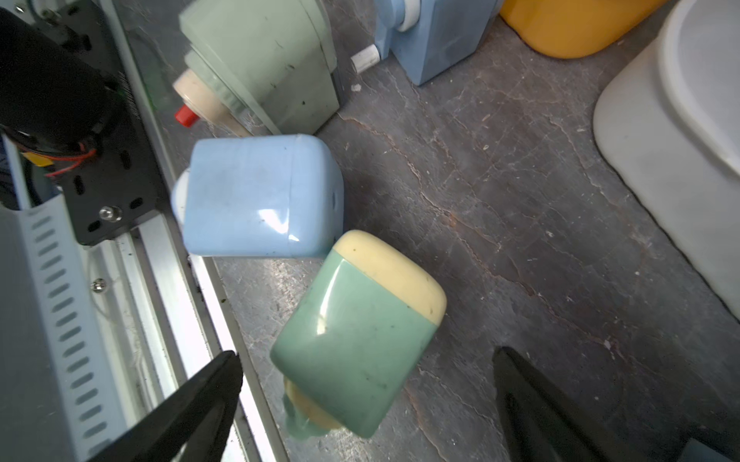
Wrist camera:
Query: Q: lateral offset of the white bin at 666,116 from the end effector's fingertips. Round it.
Result: Approximately 15 cm to the right.
Query: Looking down the gripper's axis, how far ahead of the tips is the white bin at 666,116? Round it.
Result: The white bin at 666,116: 7 cm.
